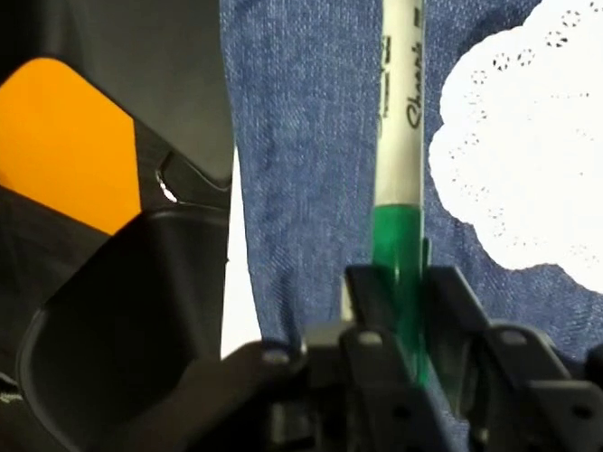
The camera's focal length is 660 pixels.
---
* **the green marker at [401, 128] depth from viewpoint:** 170mm
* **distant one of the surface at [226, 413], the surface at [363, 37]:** the surface at [363, 37]
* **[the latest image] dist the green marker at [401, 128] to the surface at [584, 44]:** 320mm
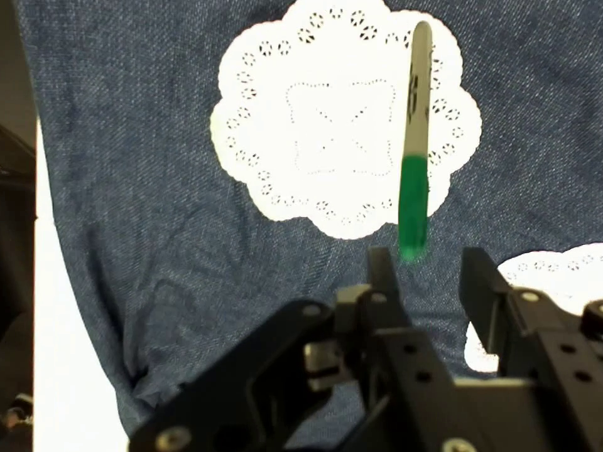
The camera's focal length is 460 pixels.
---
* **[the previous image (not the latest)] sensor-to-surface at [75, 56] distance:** 1026mm
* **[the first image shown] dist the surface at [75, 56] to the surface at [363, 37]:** 669mm
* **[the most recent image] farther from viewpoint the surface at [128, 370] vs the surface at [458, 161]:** the surface at [128, 370]
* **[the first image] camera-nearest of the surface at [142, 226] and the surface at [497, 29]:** the surface at [497, 29]
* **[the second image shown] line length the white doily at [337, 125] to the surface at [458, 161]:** 121mm
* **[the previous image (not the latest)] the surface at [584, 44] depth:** 435mm
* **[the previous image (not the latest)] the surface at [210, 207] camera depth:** 1119mm
